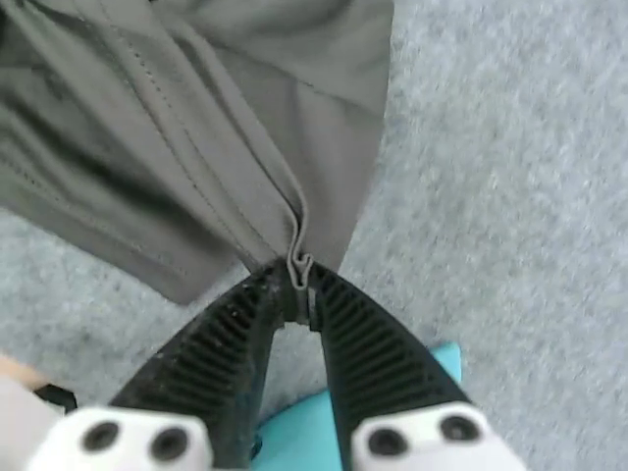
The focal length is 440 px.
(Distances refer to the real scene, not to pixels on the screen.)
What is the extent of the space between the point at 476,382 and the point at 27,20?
30.6 cm

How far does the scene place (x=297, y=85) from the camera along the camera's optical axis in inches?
7.92

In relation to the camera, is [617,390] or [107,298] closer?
[107,298]

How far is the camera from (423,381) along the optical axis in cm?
8.7

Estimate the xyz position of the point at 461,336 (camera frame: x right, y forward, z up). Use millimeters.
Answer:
(95, 279, -67)

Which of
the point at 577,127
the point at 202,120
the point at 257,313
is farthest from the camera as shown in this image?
the point at 577,127

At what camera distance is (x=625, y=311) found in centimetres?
32.8

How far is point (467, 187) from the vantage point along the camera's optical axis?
0.834 feet

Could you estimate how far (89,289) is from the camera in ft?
0.65

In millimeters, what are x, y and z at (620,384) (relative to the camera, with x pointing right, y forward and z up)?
(243, 346, -121)

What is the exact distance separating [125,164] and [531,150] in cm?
22.2

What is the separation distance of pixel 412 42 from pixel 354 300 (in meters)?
0.16

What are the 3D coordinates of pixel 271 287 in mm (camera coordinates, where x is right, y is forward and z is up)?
(-10, 123, -16)

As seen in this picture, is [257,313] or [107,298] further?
[107,298]

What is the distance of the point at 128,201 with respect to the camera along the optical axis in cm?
19.0

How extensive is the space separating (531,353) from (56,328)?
286 mm

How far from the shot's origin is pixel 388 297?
10.04 inches

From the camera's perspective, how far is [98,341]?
20.5 cm

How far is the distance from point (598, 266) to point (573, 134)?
0.318 feet

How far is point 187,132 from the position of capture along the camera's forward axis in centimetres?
18.0

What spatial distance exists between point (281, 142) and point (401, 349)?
127mm

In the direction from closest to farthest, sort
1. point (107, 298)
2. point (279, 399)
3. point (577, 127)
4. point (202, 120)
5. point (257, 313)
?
point (257, 313)
point (202, 120)
point (107, 298)
point (279, 399)
point (577, 127)

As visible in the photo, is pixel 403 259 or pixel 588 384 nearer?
pixel 403 259
